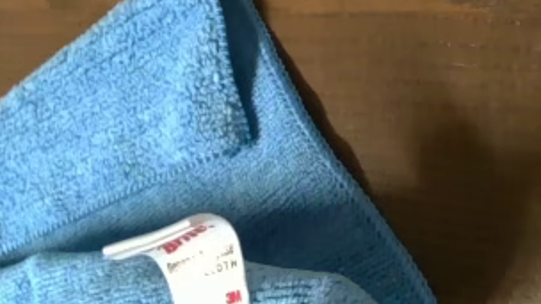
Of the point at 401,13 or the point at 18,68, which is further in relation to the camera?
the point at 18,68

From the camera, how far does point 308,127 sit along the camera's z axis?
175mm

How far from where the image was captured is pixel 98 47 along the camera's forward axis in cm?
20.5

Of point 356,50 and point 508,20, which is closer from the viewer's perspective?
point 508,20

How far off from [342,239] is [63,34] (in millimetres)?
158

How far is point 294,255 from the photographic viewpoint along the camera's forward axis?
17.4cm

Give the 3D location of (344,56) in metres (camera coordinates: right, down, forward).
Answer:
(0.023, -0.030, 0.178)

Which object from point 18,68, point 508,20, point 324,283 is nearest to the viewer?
point 324,283

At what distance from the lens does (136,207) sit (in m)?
0.207

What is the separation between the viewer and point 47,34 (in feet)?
0.848

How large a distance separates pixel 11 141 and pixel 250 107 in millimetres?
105

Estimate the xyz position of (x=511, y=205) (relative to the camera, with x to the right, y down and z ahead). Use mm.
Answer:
(63, 14, 148)

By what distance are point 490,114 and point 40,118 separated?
16.1 cm

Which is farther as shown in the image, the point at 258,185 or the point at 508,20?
the point at 258,185

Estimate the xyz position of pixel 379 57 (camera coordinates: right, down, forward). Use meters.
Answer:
(0.033, -0.028, 0.172)

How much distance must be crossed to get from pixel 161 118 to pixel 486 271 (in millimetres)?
113

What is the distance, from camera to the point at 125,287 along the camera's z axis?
0.173 metres

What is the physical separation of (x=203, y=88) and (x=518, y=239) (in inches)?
3.98

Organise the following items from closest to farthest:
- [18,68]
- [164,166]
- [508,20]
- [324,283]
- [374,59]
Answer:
[324,283] → [508,20] → [374,59] → [164,166] → [18,68]

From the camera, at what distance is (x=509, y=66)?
0.151 m

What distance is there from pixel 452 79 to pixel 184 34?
8.5cm

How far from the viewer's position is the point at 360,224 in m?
0.165

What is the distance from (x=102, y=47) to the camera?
0.204 metres
